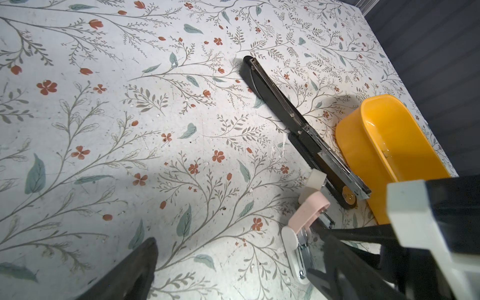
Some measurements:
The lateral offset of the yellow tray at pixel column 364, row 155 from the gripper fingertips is twenty centimetres right.
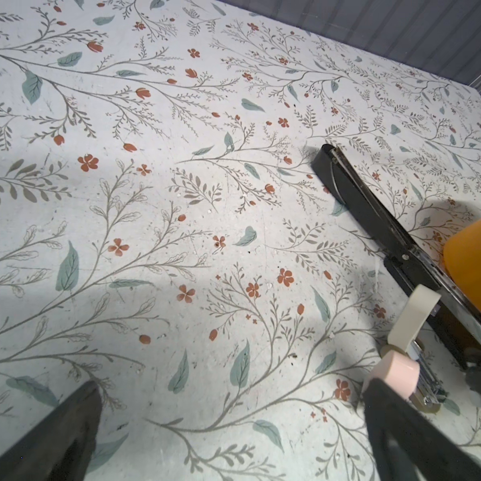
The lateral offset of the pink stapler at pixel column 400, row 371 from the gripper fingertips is ten centimetres right.
